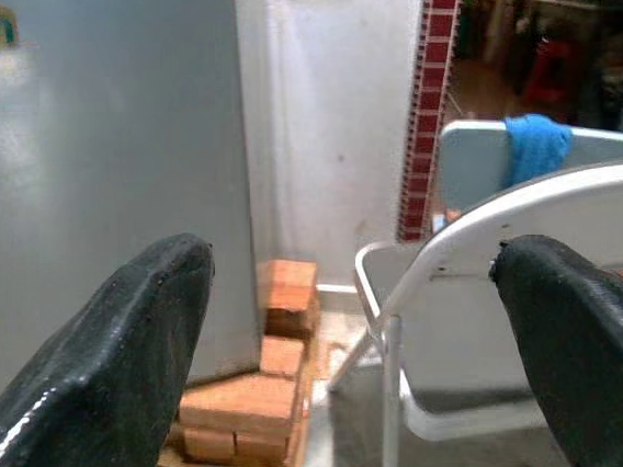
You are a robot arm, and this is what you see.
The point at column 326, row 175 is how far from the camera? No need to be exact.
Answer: 1.05 metres
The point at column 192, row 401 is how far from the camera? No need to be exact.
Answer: 0.80 metres
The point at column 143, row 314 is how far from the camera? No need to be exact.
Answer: 0.07 metres
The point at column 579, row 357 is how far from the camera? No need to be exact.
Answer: 0.07 metres
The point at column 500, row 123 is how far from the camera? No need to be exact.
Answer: 0.77 metres
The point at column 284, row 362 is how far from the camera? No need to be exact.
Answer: 0.87 metres
